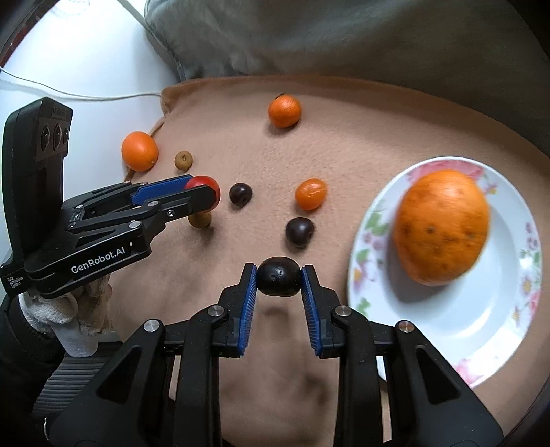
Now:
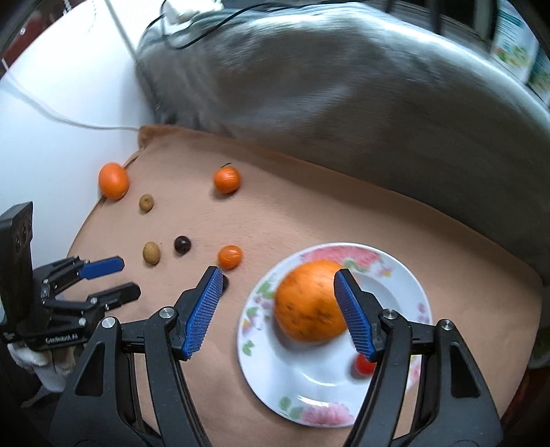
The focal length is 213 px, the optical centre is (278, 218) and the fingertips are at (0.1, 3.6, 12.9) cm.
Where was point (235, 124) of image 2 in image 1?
[285, 49]
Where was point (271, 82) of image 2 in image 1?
out of view
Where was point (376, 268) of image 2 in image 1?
[482, 184]
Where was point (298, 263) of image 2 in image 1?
[407, 184]
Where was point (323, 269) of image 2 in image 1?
[455, 175]
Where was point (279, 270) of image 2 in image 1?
[388, 195]
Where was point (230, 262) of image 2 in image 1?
[313, 200]
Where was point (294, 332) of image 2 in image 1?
[432, 269]
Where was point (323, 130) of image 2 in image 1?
[397, 37]
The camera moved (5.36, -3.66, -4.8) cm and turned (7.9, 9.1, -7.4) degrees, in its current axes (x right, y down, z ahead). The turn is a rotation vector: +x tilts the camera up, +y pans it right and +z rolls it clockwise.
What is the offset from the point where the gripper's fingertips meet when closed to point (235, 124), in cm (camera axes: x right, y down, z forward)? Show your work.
Match in image 1: (285, 49)
Lens distortion: too large to triangulate
Estimated depth ≈ 25.3 cm
Right of the camera ≈ -5.6 cm
Down from the camera ≈ -12.2 cm
From the fingertips = (right, down, depth) - fingertips = (-5.6, -12.2, 25.3) - (0.1, 3.6, 12.9) = (-5.7, -15.8, 12.4) cm
Between the fingers? no
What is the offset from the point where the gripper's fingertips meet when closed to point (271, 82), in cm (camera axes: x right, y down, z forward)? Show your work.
Match in image 1: out of view, so can't triangulate
Estimated depth ≈ 18.2 cm
Right of the camera ≈ -0.8 cm
Down from the camera ≈ -13.7 cm
From the fingertips = (right, down, depth) - fingertips = (-0.8, -13.7, 18.2) - (0.1, 3.6, 12.9) = (-0.9, -17.3, 5.3) cm
Between the fingers? no
